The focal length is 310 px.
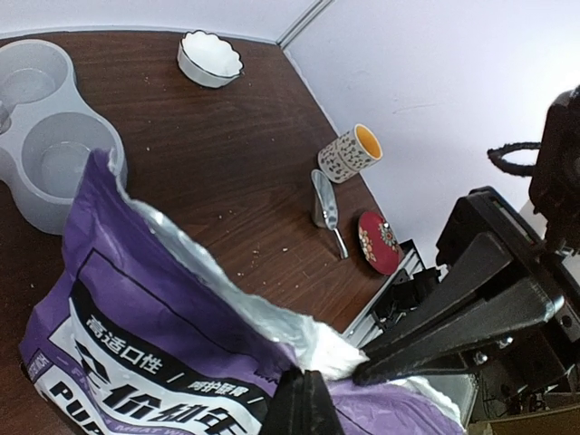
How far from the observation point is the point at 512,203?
0.614 metres

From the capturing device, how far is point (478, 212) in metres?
0.126

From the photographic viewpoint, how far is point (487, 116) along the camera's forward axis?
0.591m

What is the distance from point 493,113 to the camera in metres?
0.580

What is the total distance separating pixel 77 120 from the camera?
0.303 metres

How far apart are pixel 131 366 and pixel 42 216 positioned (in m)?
0.253

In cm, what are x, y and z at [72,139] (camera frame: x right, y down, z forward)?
(-29.8, -11.6, 31.6)

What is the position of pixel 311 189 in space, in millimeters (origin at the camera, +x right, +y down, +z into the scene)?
(27, -75, 619)

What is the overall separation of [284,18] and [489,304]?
88.5cm

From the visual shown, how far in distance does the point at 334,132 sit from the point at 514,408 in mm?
4371

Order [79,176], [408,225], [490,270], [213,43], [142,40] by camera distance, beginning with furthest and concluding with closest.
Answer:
[408,225], [213,43], [142,40], [79,176], [490,270]

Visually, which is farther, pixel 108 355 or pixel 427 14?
pixel 427 14

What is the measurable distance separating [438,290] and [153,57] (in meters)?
0.595

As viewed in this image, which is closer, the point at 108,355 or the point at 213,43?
the point at 108,355

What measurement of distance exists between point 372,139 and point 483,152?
11.10 inches

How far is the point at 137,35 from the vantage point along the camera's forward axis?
0.460 meters

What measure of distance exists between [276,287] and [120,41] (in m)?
0.531

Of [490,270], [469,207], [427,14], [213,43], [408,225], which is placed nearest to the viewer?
[490,270]

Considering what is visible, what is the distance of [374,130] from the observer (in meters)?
0.773

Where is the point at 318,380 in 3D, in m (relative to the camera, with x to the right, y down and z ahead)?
(0.006, 0.046, 0.084)

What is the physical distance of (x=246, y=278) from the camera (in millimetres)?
438

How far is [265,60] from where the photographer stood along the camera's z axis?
0.702m

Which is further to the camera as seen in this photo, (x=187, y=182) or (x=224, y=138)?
(x=224, y=138)
